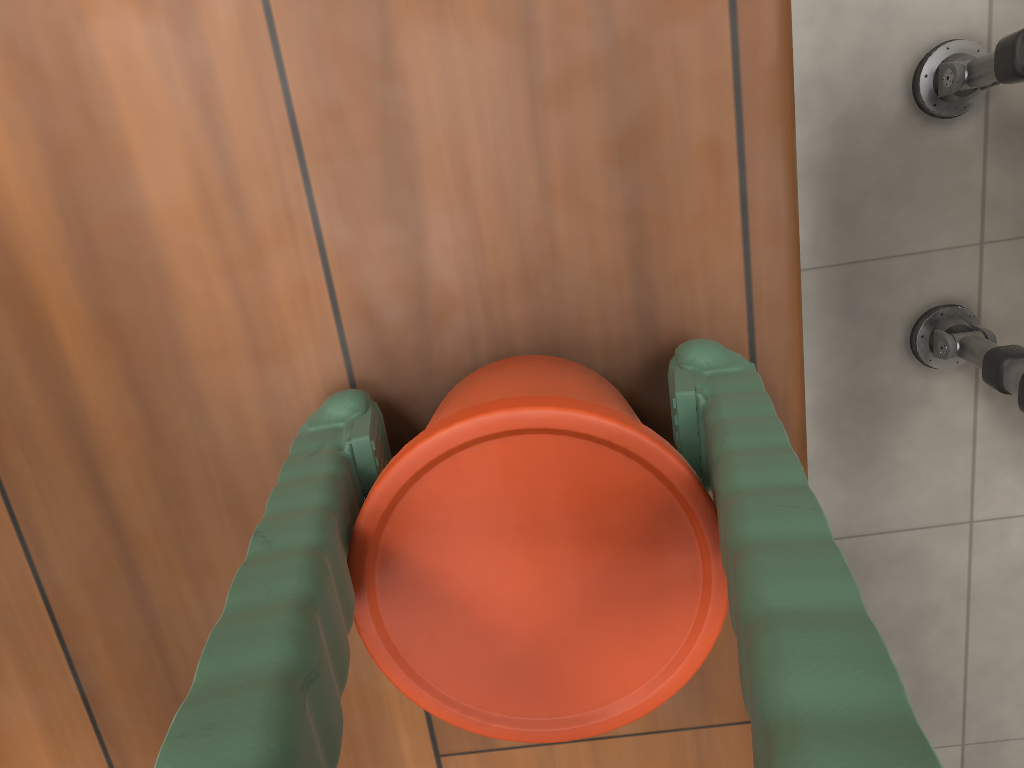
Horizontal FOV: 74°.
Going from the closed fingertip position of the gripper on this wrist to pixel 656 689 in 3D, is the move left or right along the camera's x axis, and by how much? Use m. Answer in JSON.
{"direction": "right", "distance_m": 0.031}

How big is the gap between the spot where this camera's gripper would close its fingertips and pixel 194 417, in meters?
0.121

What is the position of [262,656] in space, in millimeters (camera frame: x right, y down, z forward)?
(-39, 43, 107)

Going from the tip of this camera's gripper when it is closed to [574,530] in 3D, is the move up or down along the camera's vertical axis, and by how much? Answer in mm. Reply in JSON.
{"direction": "down", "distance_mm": 21}

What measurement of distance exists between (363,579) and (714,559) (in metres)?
0.085

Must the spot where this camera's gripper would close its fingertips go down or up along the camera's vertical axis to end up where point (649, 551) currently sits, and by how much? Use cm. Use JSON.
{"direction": "down", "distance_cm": 2.7}

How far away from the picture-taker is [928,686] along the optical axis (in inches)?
46.93

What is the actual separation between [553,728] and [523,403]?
8.9 centimetres

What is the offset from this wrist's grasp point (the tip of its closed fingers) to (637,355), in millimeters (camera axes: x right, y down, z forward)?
(38, -24, 2)

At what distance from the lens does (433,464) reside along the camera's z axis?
0.516 feet

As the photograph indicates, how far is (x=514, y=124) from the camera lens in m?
0.215

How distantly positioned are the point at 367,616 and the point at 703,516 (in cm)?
8.6

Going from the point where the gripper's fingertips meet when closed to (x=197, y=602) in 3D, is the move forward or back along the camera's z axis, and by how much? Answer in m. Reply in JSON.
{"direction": "forward", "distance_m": 0.034}

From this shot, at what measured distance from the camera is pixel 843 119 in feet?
3.072

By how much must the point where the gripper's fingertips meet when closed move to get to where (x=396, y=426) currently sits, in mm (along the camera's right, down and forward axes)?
(-47, 1, 11)

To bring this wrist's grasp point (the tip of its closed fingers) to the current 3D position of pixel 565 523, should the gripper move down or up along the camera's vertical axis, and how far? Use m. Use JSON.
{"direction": "down", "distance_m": 0.019}

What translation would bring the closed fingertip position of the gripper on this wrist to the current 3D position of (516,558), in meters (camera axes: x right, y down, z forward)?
(-0.004, 0.029, -0.068)

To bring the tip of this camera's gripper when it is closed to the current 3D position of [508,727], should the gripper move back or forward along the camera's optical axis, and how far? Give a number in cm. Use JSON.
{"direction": "back", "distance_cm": 5.6}

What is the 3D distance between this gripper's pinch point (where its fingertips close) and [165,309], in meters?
0.131

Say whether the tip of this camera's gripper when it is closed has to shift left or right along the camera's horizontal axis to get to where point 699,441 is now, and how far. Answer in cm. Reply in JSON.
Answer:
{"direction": "right", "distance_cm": 4.8}
